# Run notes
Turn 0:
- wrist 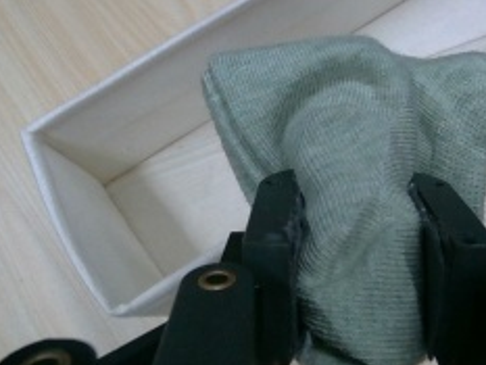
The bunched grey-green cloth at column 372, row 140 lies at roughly nine centimetres from the camera.
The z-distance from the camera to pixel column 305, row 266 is eight centimetres.
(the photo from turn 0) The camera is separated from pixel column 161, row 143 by thirty-one centimetres.
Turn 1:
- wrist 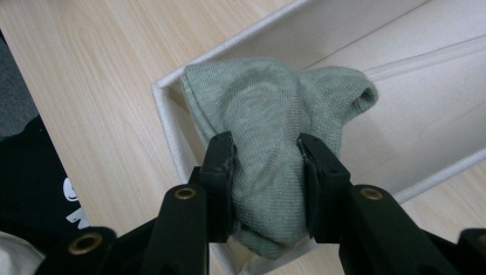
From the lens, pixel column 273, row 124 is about nine centimetres away.
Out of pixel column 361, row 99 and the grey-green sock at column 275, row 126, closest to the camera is the grey-green sock at column 275, row 126.
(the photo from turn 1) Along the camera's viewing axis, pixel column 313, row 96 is eleven centimetres out.
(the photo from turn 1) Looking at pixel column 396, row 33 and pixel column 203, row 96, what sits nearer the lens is pixel column 203, row 96.
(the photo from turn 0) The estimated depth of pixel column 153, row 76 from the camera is twenty-four centimetres.
